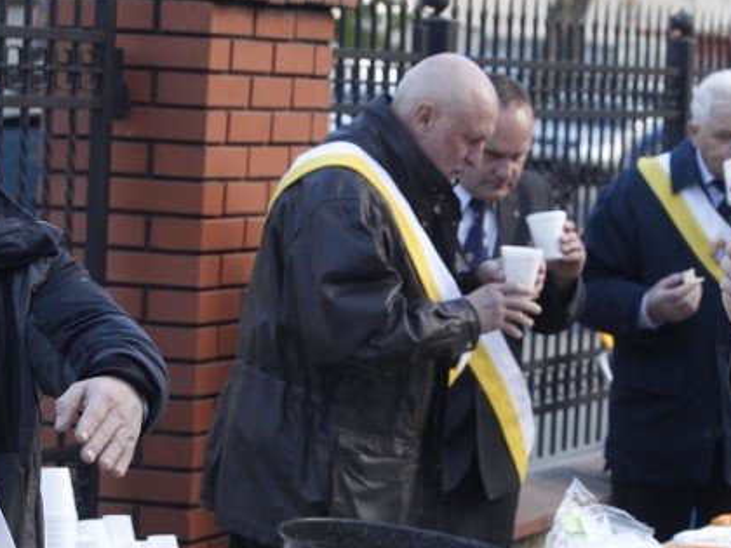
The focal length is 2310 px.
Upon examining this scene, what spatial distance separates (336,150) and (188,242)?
24.4 inches

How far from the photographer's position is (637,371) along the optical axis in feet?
24.1

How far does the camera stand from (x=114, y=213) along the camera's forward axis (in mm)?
6622

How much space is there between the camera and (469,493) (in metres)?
6.58

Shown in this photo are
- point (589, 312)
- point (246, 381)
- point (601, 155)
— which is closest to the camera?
point (246, 381)

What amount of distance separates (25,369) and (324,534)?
1.59m

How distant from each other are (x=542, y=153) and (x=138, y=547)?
4250 mm

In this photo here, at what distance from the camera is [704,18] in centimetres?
1205

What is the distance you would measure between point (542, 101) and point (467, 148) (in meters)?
2.53

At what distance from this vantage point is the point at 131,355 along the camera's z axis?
3784 mm

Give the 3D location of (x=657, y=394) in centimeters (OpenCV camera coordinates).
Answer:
(92, 38, 730)

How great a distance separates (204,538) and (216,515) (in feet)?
1.83

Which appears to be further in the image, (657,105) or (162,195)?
(657,105)

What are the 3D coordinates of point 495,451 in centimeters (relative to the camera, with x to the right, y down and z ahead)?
(37, 51, 657)

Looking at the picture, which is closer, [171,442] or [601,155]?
[171,442]

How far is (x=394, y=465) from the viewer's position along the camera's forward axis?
618 centimetres

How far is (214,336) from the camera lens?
21.8 feet

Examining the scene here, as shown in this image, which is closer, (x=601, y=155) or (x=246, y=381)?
(x=246, y=381)

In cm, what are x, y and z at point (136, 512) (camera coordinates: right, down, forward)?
(-66, 69, 667)

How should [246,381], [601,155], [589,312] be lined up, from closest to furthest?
[246,381] < [589,312] < [601,155]

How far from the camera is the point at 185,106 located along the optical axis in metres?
6.48

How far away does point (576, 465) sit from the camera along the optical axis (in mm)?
9760

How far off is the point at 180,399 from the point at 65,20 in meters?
1.12
